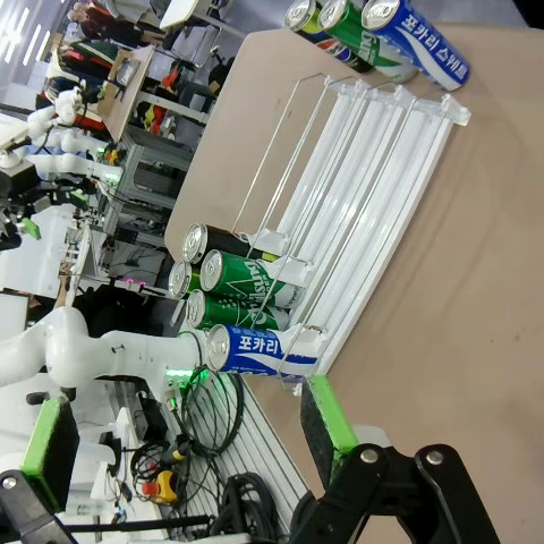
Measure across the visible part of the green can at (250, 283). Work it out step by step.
Real span ≈ 5.0 cm
Endpoints: (246, 301), (256, 261)
Apparent span = √((256 - 246)² + (301 - 261)²) = 41 px
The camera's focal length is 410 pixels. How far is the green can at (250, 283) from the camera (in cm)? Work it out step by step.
Distance = focal length × real span / apparent span = 410 × 5.0 / 41 = 50.0 cm
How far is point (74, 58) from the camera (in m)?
3.385
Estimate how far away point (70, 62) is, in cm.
342.9
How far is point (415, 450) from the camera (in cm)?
35.2
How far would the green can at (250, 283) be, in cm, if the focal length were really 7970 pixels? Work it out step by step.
Distance = focal length × real span / apparent span = 7970 × 5.0 / 41 = 972.0 cm
